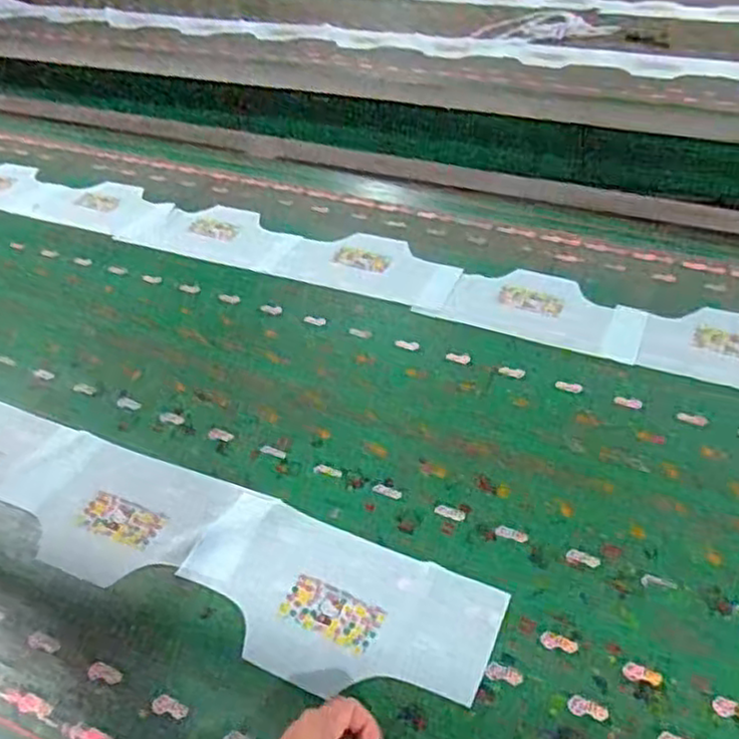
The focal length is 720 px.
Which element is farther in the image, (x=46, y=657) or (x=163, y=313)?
(x=163, y=313)

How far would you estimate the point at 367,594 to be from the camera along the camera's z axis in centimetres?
72.4

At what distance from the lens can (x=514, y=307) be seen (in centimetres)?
106.7

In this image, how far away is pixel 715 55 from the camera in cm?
185.0

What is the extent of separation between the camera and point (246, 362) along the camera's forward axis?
1013 millimetres

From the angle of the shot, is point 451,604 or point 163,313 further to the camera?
point 163,313

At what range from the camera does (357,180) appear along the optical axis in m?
1.43

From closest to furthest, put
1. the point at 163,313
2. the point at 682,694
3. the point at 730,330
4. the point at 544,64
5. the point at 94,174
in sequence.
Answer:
the point at 682,694 < the point at 730,330 < the point at 163,313 < the point at 94,174 < the point at 544,64

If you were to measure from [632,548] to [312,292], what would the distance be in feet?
2.01

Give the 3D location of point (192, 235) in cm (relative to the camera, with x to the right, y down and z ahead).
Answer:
(-31.5, -23.8, 127.3)

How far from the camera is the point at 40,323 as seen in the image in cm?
106.3

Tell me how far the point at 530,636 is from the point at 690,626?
0.15 meters

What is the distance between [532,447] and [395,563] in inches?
9.08

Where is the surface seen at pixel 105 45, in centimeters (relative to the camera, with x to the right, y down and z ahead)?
(-83.8, -103.0, 227.7)

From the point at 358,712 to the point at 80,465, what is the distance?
1.525 ft

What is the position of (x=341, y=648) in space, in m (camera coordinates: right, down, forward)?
(-0.026, 0.266, 0.683)

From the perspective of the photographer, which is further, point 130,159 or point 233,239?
point 130,159

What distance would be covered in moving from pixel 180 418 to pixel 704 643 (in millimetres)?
645

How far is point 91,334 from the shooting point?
1.04 meters

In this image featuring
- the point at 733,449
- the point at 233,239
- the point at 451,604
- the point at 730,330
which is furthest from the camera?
the point at 233,239

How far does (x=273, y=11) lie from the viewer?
8.240 ft

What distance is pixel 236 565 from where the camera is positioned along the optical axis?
765mm

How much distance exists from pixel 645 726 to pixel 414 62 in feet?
5.84
